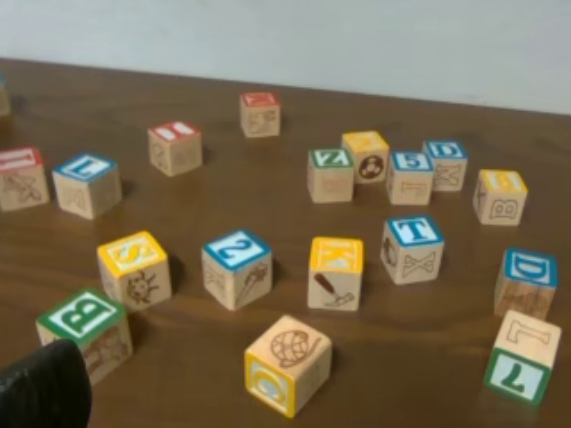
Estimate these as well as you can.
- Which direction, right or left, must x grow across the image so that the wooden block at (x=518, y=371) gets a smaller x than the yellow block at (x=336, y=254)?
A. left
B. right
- A
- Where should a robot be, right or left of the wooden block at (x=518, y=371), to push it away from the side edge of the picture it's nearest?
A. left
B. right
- B
